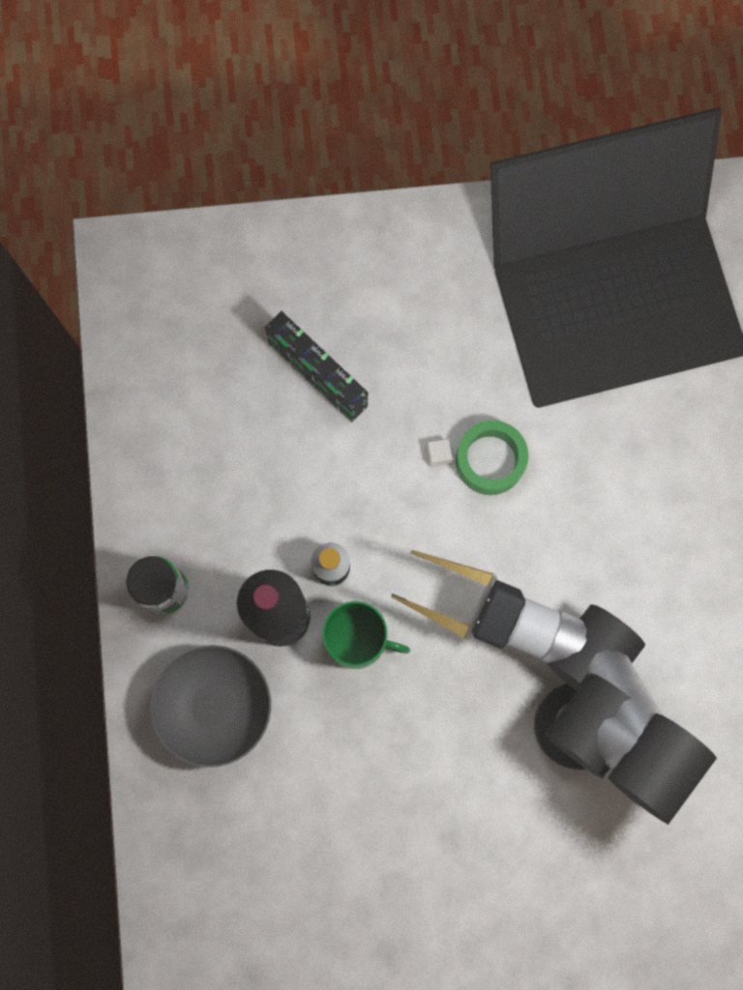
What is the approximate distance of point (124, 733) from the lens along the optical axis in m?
1.92

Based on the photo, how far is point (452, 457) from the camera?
77.34 inches

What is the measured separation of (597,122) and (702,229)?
2.912 feet

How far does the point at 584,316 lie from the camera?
2025 millimetres

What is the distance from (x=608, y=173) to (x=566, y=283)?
0.18 meters

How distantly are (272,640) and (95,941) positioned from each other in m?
0.88

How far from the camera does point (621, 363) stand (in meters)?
2.01

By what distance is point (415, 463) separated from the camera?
2.00 metres

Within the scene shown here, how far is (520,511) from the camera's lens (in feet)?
6.51

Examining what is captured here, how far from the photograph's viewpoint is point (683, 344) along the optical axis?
201.8cm

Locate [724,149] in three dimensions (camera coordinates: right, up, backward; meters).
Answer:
(0.762, 0.747, -2.837)

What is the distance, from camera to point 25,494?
2148 mm

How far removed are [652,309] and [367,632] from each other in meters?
0.66

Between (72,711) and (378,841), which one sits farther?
(72,711)

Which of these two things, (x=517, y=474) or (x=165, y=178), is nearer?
(x=517, y=474)

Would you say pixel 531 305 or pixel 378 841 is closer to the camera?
pixel 378 841

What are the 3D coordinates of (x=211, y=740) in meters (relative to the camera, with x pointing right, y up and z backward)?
(-0.233, -0.357, -1.914)

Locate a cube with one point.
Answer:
[439, 452]
